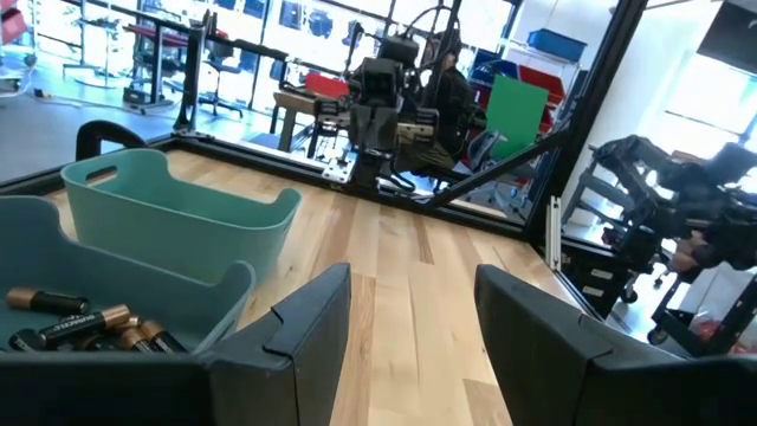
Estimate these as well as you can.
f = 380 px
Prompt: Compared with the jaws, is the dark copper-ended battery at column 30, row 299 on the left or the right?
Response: left

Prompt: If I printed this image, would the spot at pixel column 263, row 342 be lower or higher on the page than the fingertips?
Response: lower

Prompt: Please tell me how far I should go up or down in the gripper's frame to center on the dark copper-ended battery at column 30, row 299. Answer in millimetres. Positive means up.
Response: -91

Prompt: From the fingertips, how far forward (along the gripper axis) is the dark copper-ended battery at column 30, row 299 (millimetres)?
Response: 134

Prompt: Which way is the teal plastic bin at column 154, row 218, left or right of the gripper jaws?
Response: left

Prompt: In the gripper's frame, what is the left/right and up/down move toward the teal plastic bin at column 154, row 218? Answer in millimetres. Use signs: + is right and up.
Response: -204, -56

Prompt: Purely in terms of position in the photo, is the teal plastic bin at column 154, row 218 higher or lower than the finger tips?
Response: higher

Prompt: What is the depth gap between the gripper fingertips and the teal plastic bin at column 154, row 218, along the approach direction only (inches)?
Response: 8.1

